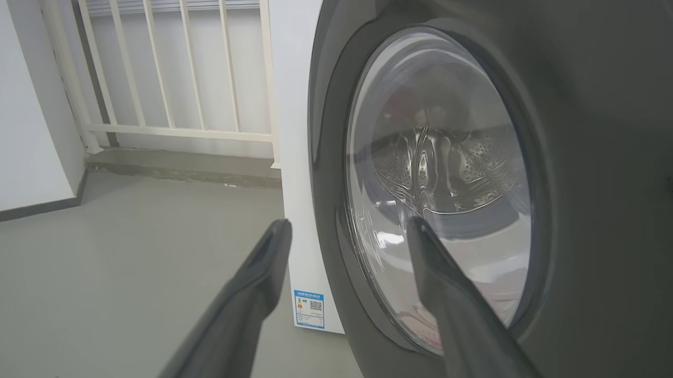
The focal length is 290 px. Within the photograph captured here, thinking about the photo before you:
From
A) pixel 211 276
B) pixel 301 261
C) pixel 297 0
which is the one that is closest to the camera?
pixel 297 0

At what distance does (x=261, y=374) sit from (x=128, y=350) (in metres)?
0.29

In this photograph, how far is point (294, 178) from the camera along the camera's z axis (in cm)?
50.0

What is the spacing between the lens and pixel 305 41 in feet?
1.29

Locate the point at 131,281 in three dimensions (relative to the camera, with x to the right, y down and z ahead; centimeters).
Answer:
(-54.9, 25.0, 79.2)

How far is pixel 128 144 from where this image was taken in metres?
1.39

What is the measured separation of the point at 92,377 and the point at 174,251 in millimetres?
378

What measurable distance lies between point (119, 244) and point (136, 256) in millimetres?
109

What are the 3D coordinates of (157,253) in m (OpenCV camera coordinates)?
(-0.540, 0.197, 0.896)

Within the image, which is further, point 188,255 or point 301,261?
point 188,255

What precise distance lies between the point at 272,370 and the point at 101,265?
62.5 cm

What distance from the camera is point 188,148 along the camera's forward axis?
135.4 centimetres

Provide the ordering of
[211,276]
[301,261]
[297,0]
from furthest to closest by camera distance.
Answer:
[211,276] > [301,261] > [297,0]

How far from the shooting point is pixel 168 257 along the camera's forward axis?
34.68 inches

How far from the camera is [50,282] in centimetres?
78.5

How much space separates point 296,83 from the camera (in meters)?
0.42

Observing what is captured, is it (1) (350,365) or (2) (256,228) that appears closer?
(1) (350,365)

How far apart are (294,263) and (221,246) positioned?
42.5cm

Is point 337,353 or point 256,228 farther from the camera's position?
point 256,228

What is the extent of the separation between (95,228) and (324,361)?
94.0 centimetres

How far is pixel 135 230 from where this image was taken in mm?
1003

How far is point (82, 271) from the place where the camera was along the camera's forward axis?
32.46 inches

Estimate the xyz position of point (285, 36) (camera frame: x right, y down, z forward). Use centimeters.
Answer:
(-7.1, -21.4, 39.8)
